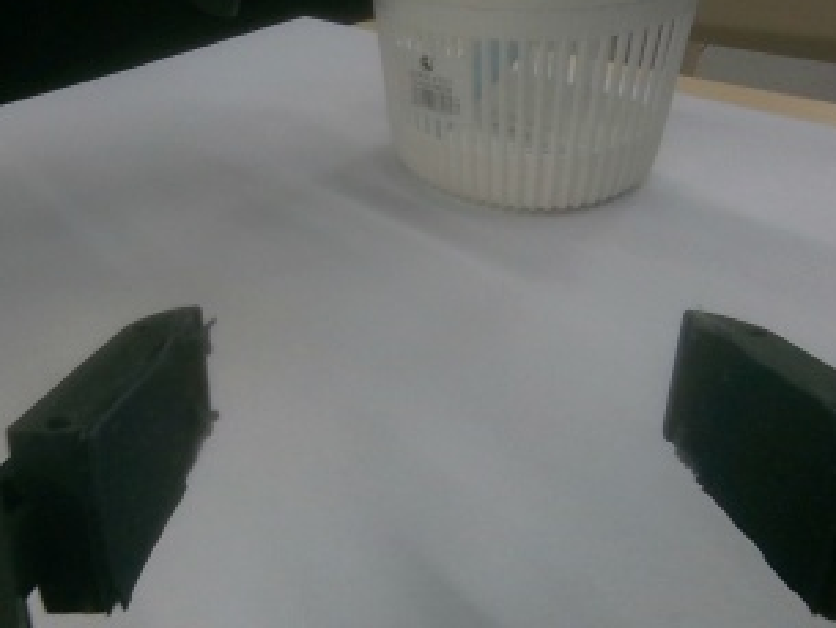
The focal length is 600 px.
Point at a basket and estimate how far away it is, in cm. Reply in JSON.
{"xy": [530, 69], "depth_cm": 25.2}
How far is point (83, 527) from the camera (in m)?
0.062
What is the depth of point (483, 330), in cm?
23.2
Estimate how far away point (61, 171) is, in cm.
37.6
